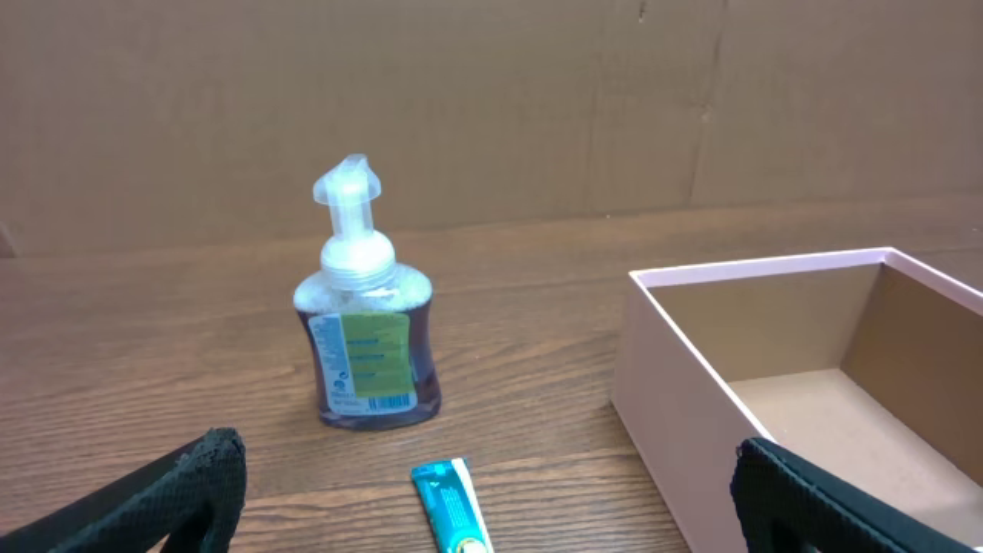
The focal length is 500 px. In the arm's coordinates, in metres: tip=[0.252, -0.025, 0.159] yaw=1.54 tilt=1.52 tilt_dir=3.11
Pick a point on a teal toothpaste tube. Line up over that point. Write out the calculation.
Teal toothpaste tube: at (441, 478)
Going straight down, the gripper lands: below the picture
Gap right in the picture ≈ -0.029 m
Gap up in the picture ≈ 0.127 m
Picture right, in the arm's axes = (cos(yaw), sin(yaw)) = (cos(1.54), sin(1.54)) = (0.031, 1.000)
Picture up, in the arm's axes = (-sin(yaw), cos(yaw)) = (-1.000, 0.031)
Move = gap right × picture right + gap up × picture up = -0.029 × (0.031, 1.000) + 0.127 × (-1.000, 0.031) = (-0.128, -0.025) m
Goal = tip + move = (0.252, -0.025) + (-0.128, -0.025) = (0.124, -0.050) m
Distance to move = √((-0.128)² + (-0.025)²) = 0.130 m
Lined up before moving (within 0.02 m)? 0.130 ≥ 0.02, so no
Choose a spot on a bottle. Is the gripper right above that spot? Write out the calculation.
Bottle: at (363, 298)
Going straight down, the gripper lands: below the picture
Gap right in the picture ≈ -0.072 m
Gap up in the picture ≈ 0.171 m
Picture right, in the arm's axes = (cos(yaw), sin(yaw)) = (cos(1.54), sin(1.54)) = (0.031, 1.000)
Picture up, in the arm's axes = (-sin(yaw), cos(yaw)) = (-1.000, 0.031)
Move = gap right × picture right + gap up × picture up = -0.072 × (0.031, 1.000) + 0.171 × (-1.000, 0.031) = (-0.173, -0.067) m
Goal = tip + move = (0.252, -0.025) + (-0.173, -0.067) = (0.079, -0.092) m
Distance to move = √((-0.173)² + (-0.067)²) = 0.186 m
Lined up (within 0.02 m)? 0.186 ≥ 0.02, so no
